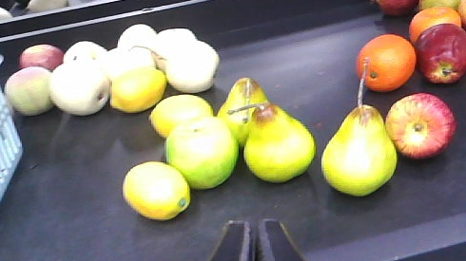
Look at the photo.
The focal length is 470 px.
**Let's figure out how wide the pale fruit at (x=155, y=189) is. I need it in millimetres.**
73

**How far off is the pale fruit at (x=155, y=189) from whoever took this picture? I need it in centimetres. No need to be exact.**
48

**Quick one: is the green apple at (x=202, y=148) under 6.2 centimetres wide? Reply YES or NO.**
NO.

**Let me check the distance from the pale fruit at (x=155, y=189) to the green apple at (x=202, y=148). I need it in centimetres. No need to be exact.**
7

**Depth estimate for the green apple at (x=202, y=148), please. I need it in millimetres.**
501

